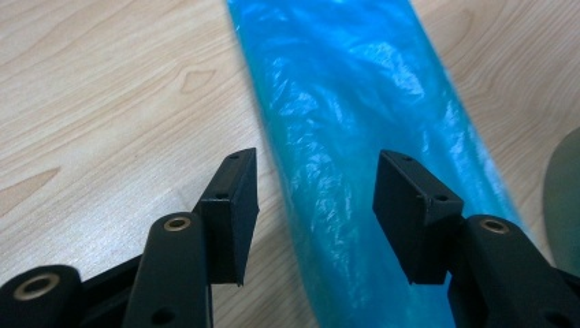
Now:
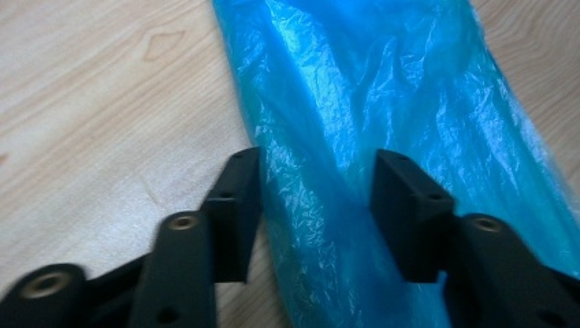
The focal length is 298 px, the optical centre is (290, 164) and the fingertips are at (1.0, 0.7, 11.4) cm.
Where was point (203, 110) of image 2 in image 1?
[232, 136]
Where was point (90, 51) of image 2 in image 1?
[134, 82]
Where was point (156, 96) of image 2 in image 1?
[192, 123]
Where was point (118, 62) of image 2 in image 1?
[158, 93]
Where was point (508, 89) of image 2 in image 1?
[474, 132]
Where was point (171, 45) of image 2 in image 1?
[204, 81]
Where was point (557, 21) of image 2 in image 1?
[510, 79]
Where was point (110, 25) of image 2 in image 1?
[151, 61]
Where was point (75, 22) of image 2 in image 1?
[121, 57]
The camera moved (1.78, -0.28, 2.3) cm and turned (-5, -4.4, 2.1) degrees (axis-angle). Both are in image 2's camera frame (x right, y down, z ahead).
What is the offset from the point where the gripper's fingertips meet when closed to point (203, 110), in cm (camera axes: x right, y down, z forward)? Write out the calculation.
In image 1: (232, 136)
Lens distortion: small
Corrected for the turn = (232, 136) rotated by (5, 4.4, -2.1) degrees = (253, 112)
Parallax in x = 253 − 203 = 50 px
Pixels from centre = 253 − 290 = -37 px
Depth = (focal length × move right − pixels from centre × move ahead) / parallax = (298 × 1.78 − (-37) × 2.3) / 50 = (530.44 − (-85.1)) / 50 = 615.54 / 50 = 12.3 cm
Right of the camera = (x − centre x) × depth / focal length = (203 − 290) × 12.3 / 298 = -3.6 cm
Down from the camera = (y − centre y) × depth / focal length = (110 − 164) × 12.3 / 298 = -2.2 cm
From the fingertips = (right, down, depth) − fingertips = (-3.6, -2.2, 12.3) − (1.0, 0.7, 11.4) = (-4.6, -2.9, 0.9) cm
Between the fingers? no
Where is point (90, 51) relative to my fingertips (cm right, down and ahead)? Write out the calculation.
In image 1: (134, 82)
Lens distortion: small
Corrected for the turn = (134, 82) rotated by (5, 4.4, -2.1) degrees = (155, 62)
Parallax in x = 155 − 90 = 65 px
Pixels from centre = 155 − 290 = -135 px
Depth = (focal length × move right − pixels from centre × move ahead) / parallax = (298 × 1.78 − (-135) × 2.3) / 65 = (530.44 − (-310.5)) / 65 = 840.94 / 65 = 12.9 cm
Right of the camera = (x − centre x) × depth / focal length = (90 − 290) × 12.9 / 298 = -8.7 cm
Down from the camera = (y − centre y) × depth / focal length = (51 − 164) × 12.9 / 298 = -4.9 cm
From the fingertips = (right, down, depth) − fingertips = (-8.7, -4.9, 12.9) − (1.0, 0.7, 11.4) = (-9.7, -5.6, 1.5) cm
Between the fingers? no
